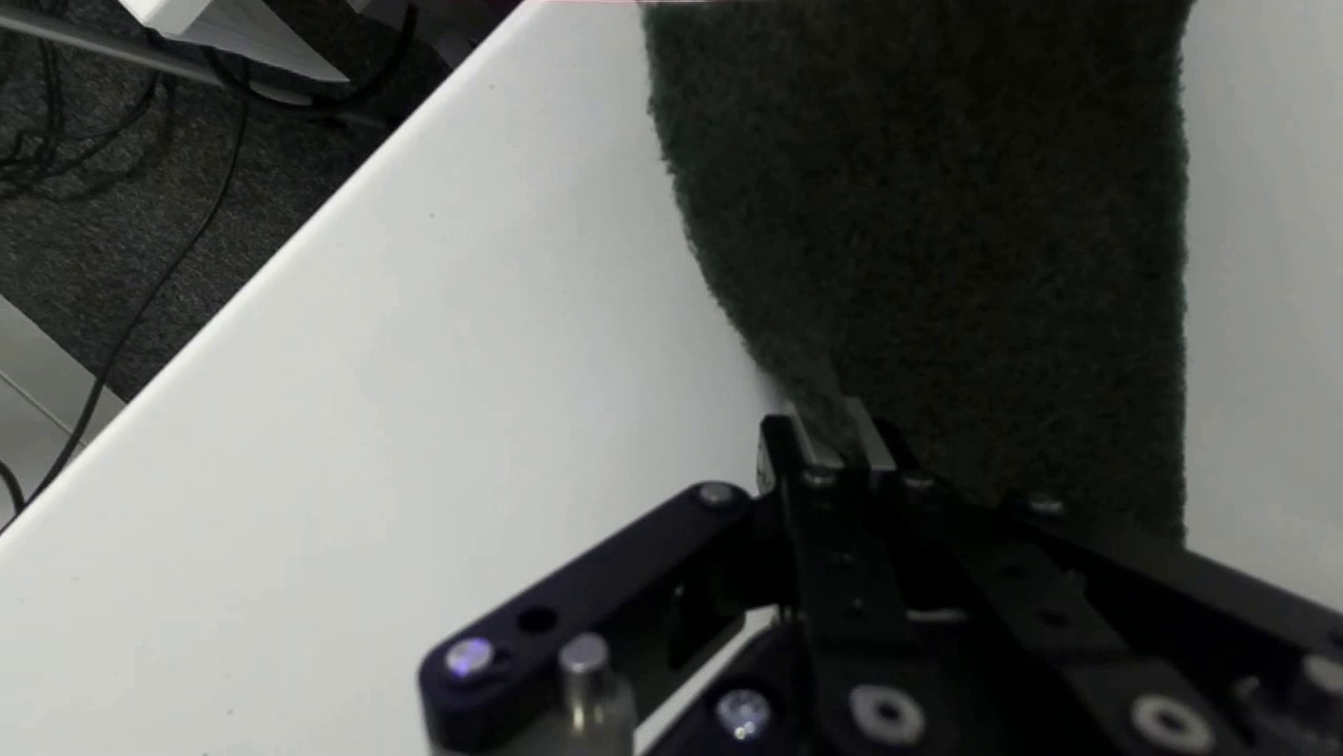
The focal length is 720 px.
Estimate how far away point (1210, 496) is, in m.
0.183
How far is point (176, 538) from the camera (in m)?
0.185
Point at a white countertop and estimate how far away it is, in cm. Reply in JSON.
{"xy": [366, 441], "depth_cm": 17.8}
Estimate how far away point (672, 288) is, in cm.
16.7
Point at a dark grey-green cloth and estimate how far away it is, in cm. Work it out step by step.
Location: (964, 232)
Edges: (699, 264), (1182, 272)
Size in the image = √((1182 - 699)² + (272 - 264)²) = 483 px
Actual size ≈ 10.4 cm
Depth = focal length × actual size / size in the image = 720 × 10.4 / 483 = 15.5 cm
